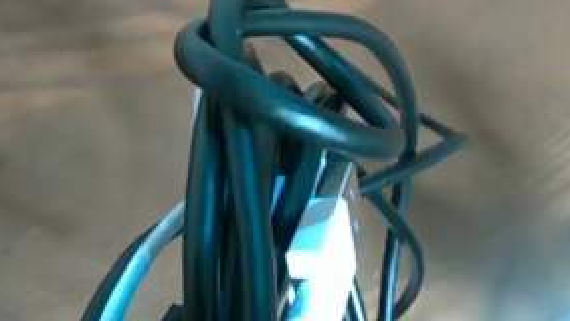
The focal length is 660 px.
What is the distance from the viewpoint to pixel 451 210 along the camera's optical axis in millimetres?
415

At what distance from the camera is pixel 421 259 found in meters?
0.392

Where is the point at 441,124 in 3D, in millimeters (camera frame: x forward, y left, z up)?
(428, -98, 23)

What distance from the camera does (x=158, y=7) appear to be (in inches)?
13.57

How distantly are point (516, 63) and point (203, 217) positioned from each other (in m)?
0.439

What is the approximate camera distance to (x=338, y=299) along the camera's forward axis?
96 mm

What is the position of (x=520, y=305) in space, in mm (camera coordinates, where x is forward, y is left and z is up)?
(425, -147, -92)

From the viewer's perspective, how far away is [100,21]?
325mm

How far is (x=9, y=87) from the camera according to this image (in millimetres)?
293

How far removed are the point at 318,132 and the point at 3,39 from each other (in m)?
0.254

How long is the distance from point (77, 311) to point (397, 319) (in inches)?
7.05

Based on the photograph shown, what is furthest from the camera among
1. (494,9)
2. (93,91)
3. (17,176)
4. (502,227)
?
(494,9)

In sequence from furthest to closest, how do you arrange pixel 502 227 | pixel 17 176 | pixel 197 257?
1. pixel 502 227
2. pixel 17 176
3. pixel 197 257

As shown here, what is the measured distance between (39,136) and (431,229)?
0.766ft

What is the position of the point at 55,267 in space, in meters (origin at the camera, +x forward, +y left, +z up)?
(0.285, 0.102, -0.048)

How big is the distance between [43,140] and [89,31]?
62 millimetres

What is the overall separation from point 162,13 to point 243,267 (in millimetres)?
286

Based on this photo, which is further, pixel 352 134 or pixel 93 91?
pixel 93 91

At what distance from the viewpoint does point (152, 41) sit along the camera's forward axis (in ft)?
1.108

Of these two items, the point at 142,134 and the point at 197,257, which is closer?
the point at 197,257

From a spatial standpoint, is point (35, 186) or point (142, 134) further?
point (142, 134)

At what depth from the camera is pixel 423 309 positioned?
38.5cm

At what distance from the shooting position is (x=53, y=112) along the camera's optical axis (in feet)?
0.988
